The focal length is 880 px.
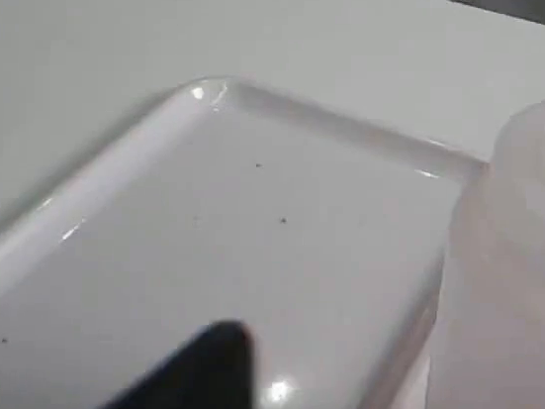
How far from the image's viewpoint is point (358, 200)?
459 mm

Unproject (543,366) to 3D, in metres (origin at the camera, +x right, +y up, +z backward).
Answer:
(0.067, -0.041, -0.213)

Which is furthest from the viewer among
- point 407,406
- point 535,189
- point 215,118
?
point 215,118

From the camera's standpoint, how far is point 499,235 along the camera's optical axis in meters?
0.211

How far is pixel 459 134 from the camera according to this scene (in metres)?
0.505

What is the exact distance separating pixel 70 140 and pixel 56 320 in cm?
12.3

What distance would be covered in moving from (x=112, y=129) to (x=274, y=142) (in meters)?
0.085

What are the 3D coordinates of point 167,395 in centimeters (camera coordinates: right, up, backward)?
(-1.1, -2.0, -9.6)

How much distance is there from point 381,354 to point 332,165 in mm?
131

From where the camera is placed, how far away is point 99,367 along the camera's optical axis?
1.225 feet

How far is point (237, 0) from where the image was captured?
2.001 ft

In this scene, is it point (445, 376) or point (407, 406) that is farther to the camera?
point (407, 406)

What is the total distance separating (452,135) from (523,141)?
0.959 ft

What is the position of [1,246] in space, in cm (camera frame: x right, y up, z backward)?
(-11.7, -1.8, -41.5)

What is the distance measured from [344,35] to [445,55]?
6.8 cm

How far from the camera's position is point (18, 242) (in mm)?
418

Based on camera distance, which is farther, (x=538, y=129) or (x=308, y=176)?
(x=308, y=176)

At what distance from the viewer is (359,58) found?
0.562 m

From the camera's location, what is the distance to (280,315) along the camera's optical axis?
0.397 metres

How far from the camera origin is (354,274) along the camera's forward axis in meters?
0.417

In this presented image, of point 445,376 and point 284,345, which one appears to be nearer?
point 445,376

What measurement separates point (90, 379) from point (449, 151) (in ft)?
0.734

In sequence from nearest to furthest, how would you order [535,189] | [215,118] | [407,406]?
[535,189] < [407,406] < [215,118]
